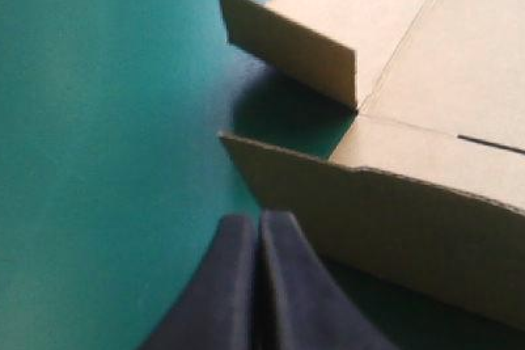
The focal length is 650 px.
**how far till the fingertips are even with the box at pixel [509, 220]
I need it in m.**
The box at pixel [509, 220] is 0.094 metres ahead.

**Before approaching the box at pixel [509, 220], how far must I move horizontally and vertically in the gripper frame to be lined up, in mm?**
It's 89 millimetres right and 50 millimetres down.

